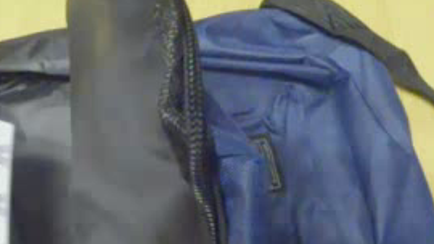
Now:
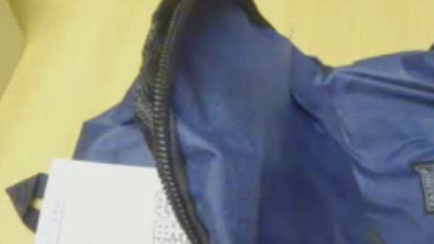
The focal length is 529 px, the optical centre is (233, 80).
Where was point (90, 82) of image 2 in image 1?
out of view
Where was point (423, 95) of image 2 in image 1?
[249, 53]
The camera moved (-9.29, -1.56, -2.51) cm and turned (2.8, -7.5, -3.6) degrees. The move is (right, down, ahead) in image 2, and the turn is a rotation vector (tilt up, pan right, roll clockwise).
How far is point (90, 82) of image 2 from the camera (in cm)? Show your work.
In image 1: out of view, so can't triangulate
Estimated depth ≈ 50.2 cm
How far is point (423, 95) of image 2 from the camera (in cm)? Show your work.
In image 1: (249, 53)
Lens distortion: too large to triangulate
Estimated depth ≈ 41.8 cm
